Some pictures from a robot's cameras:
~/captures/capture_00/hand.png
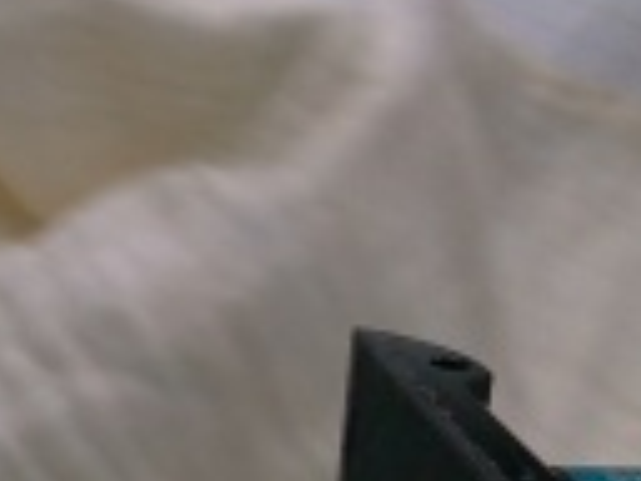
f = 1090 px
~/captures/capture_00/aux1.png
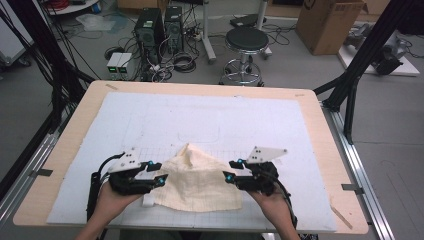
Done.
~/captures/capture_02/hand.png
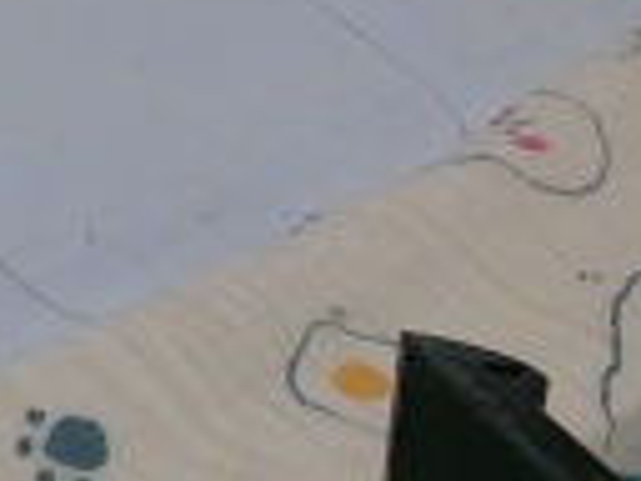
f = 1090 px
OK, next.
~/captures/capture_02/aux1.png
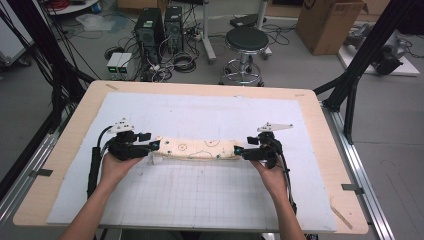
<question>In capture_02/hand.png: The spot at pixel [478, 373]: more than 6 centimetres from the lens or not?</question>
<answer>yes</answer>
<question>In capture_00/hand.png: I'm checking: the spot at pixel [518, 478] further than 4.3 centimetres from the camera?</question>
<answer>yes</answer>
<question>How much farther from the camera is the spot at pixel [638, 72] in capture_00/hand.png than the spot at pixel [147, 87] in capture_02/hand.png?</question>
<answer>6.2 centimetres</answer>
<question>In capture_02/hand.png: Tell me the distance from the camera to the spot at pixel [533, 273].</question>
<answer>around 23.5 centimetres</answer>
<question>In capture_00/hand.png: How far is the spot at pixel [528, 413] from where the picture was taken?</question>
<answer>around 22.9 centimetres</answer>
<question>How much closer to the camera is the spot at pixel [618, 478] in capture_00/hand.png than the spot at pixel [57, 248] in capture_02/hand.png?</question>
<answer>13.4 centimetres</answer>
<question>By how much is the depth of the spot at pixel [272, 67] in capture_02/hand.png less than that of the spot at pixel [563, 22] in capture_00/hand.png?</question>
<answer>4.7 centimetres</answer>
